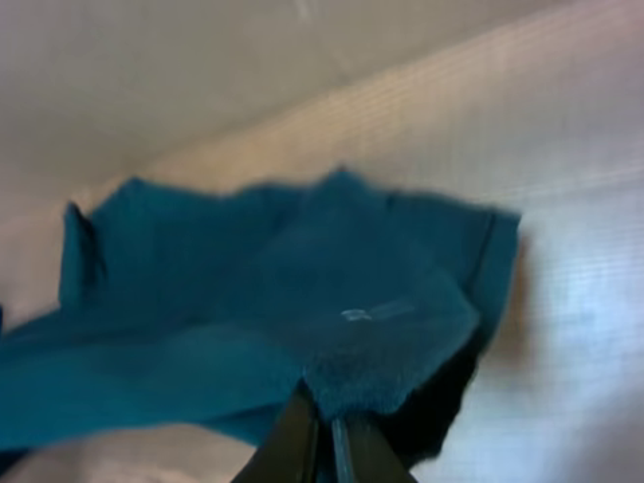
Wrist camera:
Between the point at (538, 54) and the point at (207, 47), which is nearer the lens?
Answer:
The point at (538, 54).
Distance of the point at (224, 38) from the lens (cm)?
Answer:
39.8 cm.
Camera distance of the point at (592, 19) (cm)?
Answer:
33.4 cm.
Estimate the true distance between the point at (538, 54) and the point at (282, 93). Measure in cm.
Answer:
24.9 cm.
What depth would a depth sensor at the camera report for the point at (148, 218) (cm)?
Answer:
54.4 cm.
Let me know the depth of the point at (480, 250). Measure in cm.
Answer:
31.8 cm.
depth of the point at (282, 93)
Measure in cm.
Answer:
46.9 cm.
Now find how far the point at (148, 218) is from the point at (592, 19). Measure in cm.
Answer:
49.8 cm.
